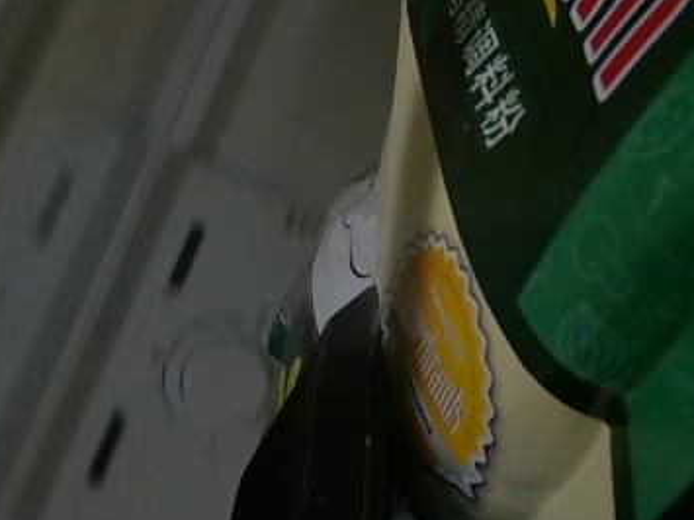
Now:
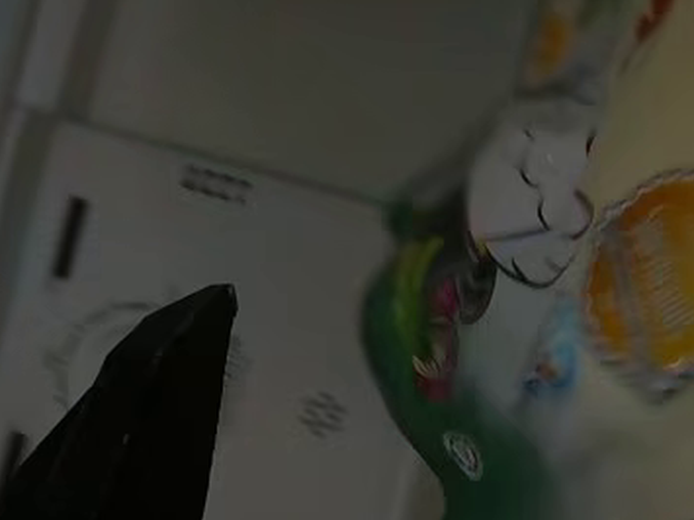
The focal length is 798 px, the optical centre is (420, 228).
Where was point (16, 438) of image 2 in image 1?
[120, 418]
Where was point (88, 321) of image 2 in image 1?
[194, 327]
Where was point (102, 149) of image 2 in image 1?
[223, 187]
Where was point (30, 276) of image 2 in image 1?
[150, 283]
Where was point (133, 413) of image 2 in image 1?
on the gripper
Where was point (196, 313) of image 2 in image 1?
on the gripper
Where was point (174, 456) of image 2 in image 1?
on the gripper
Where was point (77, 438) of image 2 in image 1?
on the gripper
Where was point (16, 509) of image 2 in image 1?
on the gripper
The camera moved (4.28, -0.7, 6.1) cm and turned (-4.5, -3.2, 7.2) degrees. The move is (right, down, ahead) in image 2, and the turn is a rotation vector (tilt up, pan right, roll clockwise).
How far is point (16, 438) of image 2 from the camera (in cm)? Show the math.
Match in image 1: (120, 418)
Lens distortion: small
With the camera's turn undone = (120, 418) rotated by (4.5, 3.2, -7.2) degrees = (196, 382)
Parallax in x = 196 - 16 = 180 px
Pixels from centre = 196 - 420 = -224 px
Depth = (focal length * move right - pixels from centre * move ahead) / parallax = (798 * 4.28 - (-224) * 6.1) / 180 = (3415.44 - (-1366.4)) / 180 = 4781.84 / 180 = 26.6 cm
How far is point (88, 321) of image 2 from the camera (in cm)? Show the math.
Match in image 1: (194, 327)
Lens distortion: small
With the camera's turn undone = (194, 327) rotated by (4.5, 3.2, -7.2) degrees = (253, 287)
Parallax in x = 253 - 88 = 165 px
Pixels from centre = 253 - 420 = -167 px
Depth = (focal length * move right - pixels from centre * move ahead) / parallax = (798 * 4.28 - (-167) * 6.1) / 165 = (3415.44 - (-1018.7)) / 165 = 4434.14 / 165 = 26.9 cm
